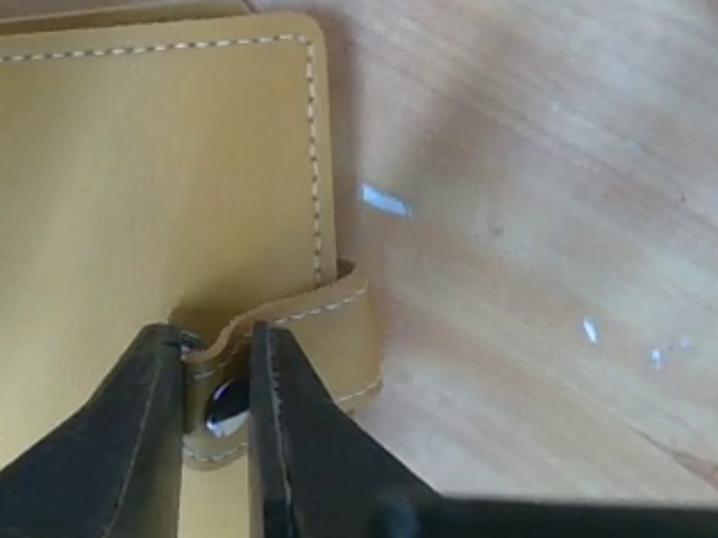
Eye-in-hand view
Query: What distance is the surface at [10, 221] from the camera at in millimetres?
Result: 148 millimetres
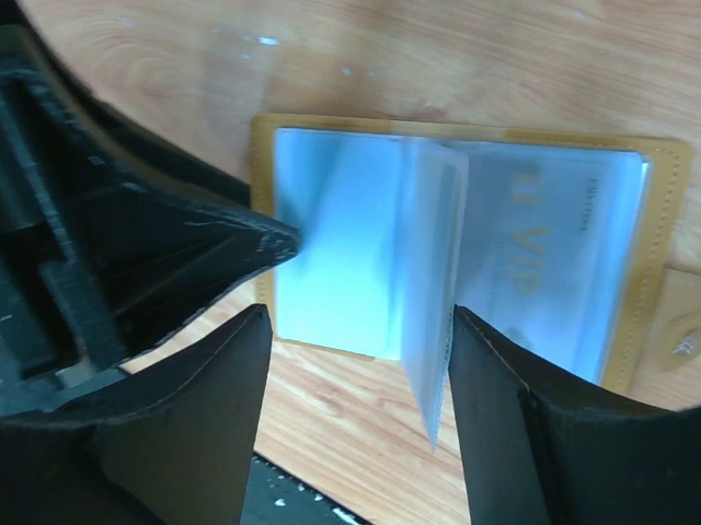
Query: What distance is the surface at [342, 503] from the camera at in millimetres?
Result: 256 millimetres
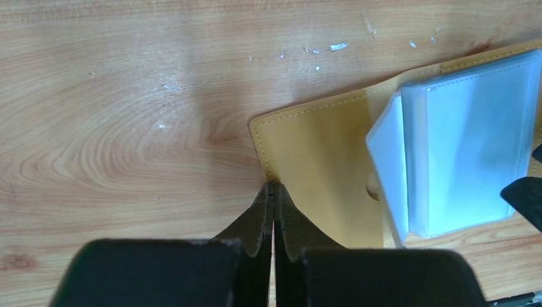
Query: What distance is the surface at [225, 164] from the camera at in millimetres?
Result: 143 millimetres
